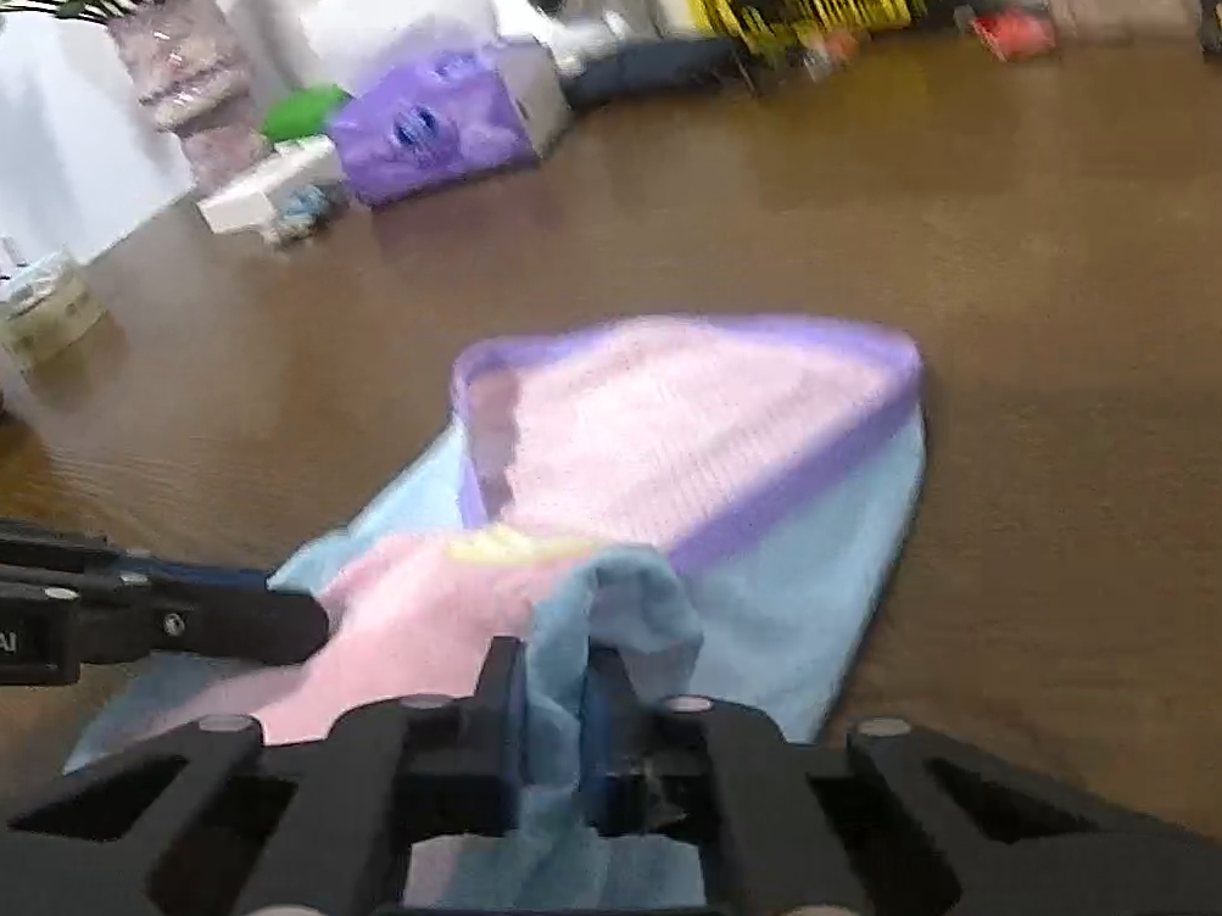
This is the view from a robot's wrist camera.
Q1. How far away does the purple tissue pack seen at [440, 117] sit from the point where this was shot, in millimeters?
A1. 533 millimeters

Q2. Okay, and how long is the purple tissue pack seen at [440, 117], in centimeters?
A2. 15.0 centimeters

